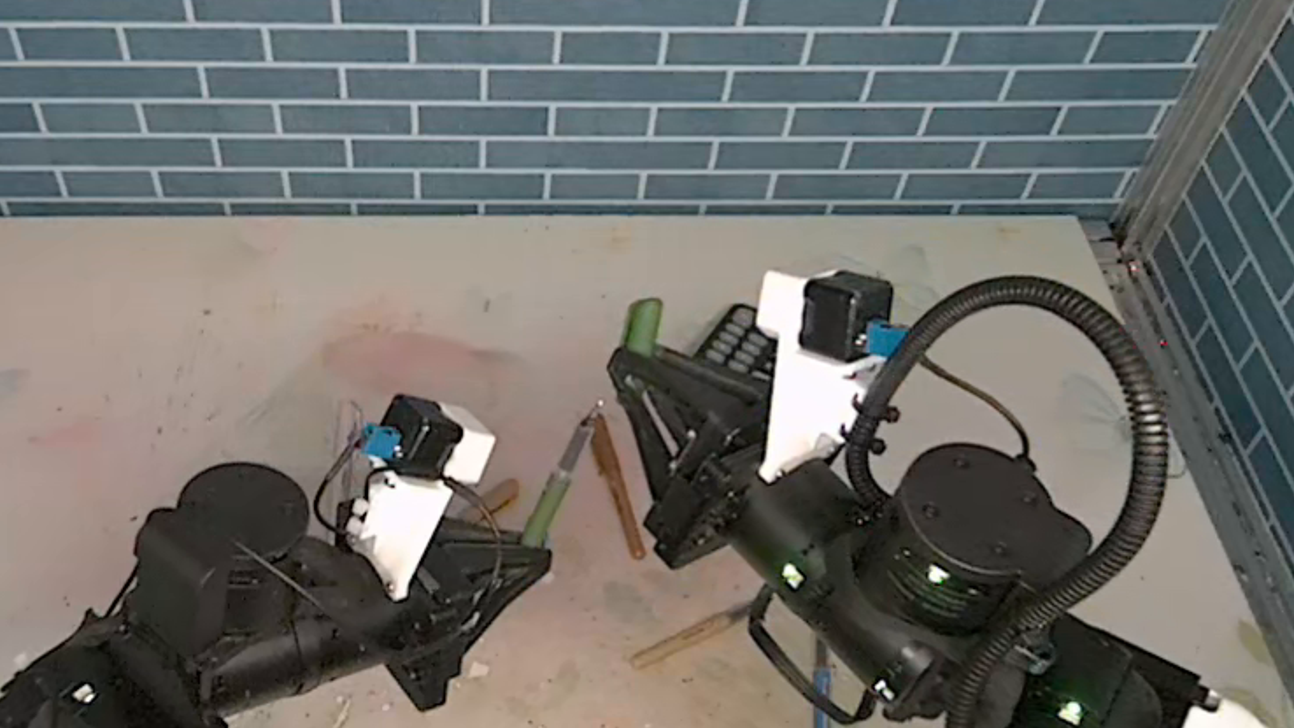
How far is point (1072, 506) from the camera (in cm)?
105.4
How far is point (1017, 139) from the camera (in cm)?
119.6
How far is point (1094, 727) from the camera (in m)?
0.50
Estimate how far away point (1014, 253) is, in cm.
123.6
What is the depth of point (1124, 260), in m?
1.26
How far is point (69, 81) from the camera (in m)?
1.14
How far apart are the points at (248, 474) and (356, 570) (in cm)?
9.1
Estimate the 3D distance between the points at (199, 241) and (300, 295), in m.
0.12
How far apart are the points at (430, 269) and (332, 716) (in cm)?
45.6
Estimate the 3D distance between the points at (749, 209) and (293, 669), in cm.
80.1
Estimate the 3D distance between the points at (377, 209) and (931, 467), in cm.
84.4
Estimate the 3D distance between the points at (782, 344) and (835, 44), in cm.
64.6
